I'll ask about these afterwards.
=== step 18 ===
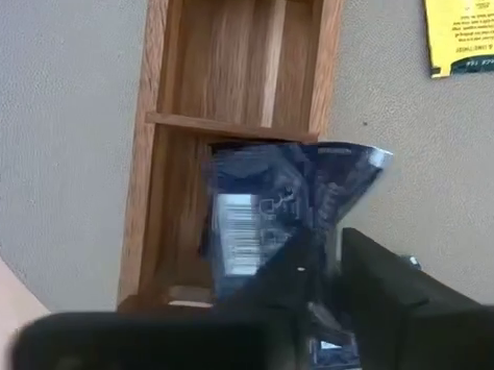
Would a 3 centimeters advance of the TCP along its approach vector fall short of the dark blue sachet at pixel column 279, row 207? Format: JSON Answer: {"result": false}
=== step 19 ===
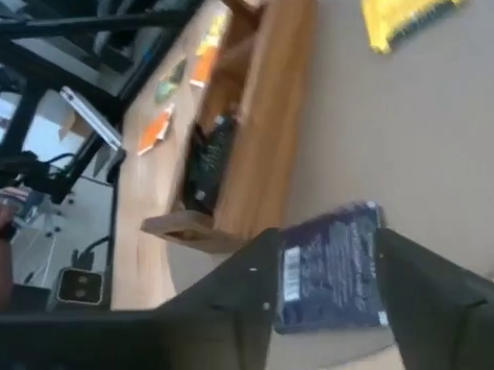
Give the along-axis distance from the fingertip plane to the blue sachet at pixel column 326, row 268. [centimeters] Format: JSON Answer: {"result_cm": 6}
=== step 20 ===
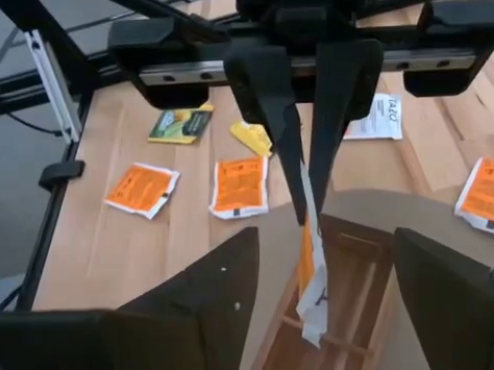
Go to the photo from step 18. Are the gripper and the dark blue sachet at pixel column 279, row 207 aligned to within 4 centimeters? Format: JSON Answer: {"result": true}
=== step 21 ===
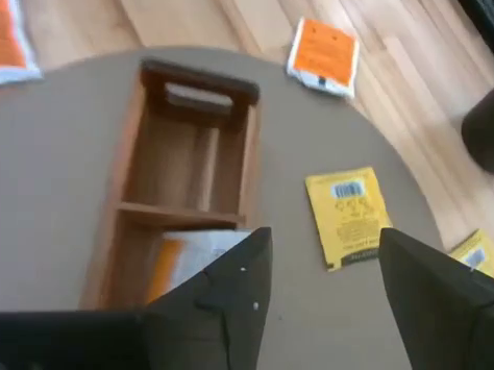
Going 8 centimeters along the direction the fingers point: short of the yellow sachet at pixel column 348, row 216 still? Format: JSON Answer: {"result": true}
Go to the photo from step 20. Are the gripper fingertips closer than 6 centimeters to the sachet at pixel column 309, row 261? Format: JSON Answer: {"result": true}
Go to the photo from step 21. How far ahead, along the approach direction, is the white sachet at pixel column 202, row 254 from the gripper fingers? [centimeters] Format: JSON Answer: {"result_cm": 6}
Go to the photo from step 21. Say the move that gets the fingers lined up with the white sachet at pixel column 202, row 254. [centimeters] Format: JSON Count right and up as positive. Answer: {"right_cm": -6, "up_cm": -5}
